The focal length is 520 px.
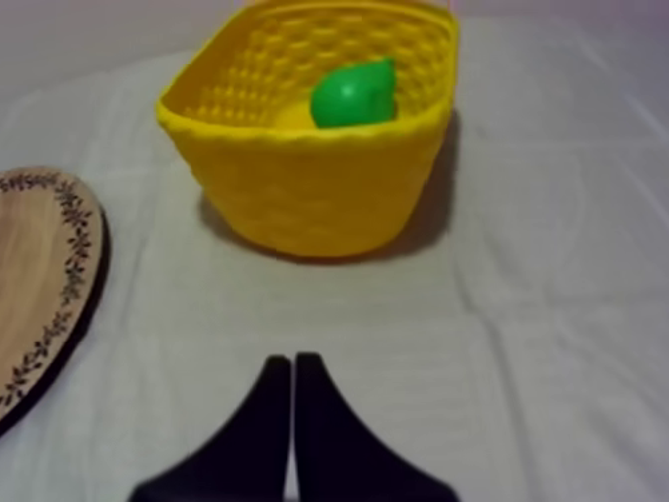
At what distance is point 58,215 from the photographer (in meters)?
0.383

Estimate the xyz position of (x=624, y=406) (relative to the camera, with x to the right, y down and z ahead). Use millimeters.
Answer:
(166, 88, 253)

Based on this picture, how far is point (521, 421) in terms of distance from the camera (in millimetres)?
256

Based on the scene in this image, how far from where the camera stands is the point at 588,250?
1.091 feet

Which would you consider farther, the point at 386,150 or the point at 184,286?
the point at 184,286

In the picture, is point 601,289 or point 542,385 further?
point 601,289

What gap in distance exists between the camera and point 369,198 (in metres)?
0.294

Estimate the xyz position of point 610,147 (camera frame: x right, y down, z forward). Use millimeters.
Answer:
(246, -92, 408)

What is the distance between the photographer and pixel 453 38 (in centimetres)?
34.6

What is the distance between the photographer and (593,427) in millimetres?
247

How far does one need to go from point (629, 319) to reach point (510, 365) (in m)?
0.091

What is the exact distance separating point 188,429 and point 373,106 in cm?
26.4

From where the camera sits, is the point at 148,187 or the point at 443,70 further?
the point at 148,187

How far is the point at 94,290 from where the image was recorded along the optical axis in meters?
0.340

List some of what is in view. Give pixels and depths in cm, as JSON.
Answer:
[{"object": "round wooden board", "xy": [10, 267], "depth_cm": 35.6}, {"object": "green pear", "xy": [354, 95], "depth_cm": 38.3}, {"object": "yellow basket", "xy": [303, 187], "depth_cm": 28.7}]

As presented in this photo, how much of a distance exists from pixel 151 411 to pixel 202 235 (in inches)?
5.54

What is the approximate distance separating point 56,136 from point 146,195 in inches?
7.12

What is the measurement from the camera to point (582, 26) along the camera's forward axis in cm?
57.9
